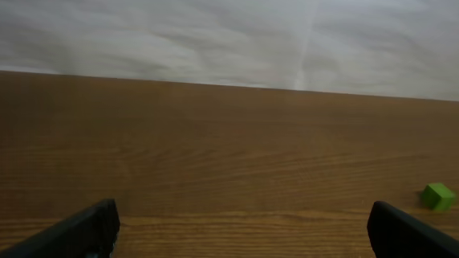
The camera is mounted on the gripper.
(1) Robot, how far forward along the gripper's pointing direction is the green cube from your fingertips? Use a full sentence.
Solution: To be level with the green cube, the gripper must still advance 8.1 in.
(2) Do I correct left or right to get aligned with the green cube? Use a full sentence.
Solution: With respect to the fingers, the green cube is located on the right.
